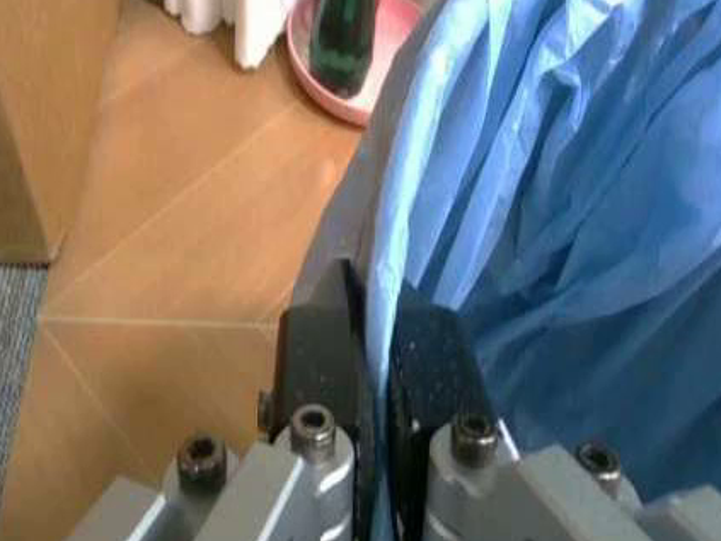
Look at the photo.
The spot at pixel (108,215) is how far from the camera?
543 mm.
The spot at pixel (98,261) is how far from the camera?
516 mm.
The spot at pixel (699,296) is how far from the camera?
214 mm.
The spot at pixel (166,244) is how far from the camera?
541 mm.
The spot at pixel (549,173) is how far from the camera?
191 mm.
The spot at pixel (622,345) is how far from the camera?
228 mm.
